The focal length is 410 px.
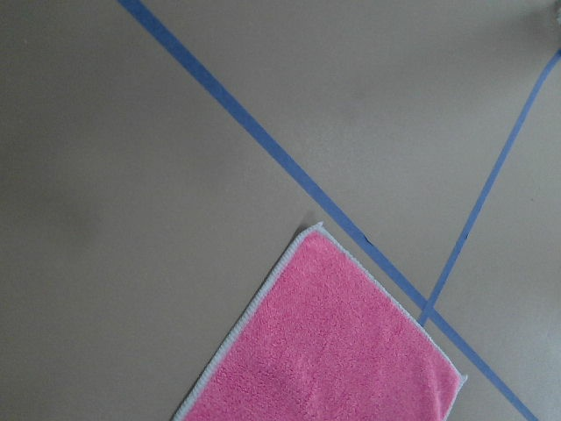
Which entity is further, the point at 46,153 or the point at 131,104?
the point at 131,104

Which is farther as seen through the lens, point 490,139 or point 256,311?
point 490,139

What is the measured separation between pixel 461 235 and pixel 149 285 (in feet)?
0.95

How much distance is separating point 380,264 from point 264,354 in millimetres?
123

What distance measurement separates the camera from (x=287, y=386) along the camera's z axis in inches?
11.12

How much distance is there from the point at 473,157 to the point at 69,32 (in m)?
0.35

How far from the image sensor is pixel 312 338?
0.29 m

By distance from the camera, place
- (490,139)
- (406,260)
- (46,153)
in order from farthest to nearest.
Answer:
1. (490,139)
2. (406,260)
3. (46,153)

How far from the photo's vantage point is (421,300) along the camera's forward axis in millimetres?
360

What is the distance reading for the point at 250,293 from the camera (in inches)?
10.68

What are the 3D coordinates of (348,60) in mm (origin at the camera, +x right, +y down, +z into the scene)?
(52, -115, 308)

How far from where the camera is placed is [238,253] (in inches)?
10.48

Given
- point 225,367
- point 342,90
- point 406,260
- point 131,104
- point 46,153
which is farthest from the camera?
point 406,260

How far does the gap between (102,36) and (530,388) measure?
1.767 ft

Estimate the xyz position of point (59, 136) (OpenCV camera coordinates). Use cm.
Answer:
(-11.5, -3.9, 21.1)

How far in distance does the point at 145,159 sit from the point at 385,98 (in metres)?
0.20

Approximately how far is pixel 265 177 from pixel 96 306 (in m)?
0.13

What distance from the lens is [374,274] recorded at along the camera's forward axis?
330 mm

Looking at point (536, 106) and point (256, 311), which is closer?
point (256, 311)

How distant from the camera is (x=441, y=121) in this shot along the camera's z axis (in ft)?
1.20

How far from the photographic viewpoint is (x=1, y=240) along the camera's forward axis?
19.9 cm

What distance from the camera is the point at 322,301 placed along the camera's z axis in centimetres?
29.9

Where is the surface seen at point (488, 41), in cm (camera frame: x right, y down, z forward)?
(20.5, -16.8, 40.0)
